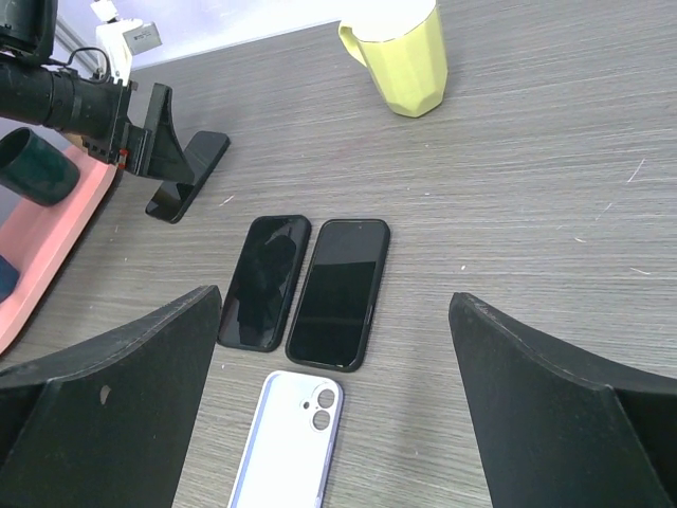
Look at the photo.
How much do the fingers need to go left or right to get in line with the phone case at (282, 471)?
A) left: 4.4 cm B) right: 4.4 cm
A) left: 4.4 cm
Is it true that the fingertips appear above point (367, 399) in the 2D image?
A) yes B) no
A) yes
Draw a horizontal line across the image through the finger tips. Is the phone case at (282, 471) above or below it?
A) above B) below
B) below
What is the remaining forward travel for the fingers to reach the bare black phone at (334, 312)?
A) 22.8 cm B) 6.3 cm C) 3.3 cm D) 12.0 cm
D) 12.0 cm
